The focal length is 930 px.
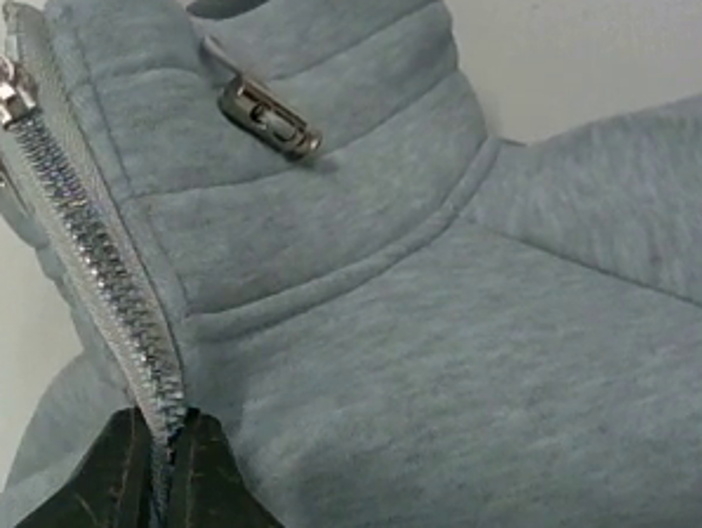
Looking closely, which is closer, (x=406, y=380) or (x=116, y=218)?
(x=116, y=218)

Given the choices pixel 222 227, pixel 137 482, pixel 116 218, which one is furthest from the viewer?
pixel 222 227

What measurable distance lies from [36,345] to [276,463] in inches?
9.96

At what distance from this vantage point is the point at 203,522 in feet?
0.309

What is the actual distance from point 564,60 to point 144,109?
259 mm

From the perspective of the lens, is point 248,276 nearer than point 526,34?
Yes

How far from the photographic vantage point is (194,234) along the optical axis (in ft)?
0.532

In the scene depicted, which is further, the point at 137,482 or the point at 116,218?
the point at 116,218

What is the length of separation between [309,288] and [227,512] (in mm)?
95

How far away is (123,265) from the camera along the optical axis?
143mm

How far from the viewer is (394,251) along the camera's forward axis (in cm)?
21.0

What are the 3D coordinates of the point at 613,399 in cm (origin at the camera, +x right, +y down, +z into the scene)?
(5.6, 3.0, 20.9)

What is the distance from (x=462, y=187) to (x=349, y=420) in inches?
2.84

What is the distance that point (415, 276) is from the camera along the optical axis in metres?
0.211

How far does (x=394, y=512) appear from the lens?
0.620 ft

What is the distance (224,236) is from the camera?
17.0cm

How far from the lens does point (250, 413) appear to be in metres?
0.179

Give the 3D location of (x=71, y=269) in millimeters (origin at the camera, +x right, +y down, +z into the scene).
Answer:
(-44, 1, 143)

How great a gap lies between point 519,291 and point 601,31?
201 millimetres

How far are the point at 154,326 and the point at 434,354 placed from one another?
78 mm

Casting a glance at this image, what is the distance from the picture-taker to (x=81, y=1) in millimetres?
162

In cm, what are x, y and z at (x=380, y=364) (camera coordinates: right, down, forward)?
(0.6, 2.1, 19.5)

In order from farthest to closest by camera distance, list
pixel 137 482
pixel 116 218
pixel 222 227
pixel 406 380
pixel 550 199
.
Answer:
pixel 550 199 > pixel 406 380 > pixel 222 227 > pixel 116 218 > pixel 137 482
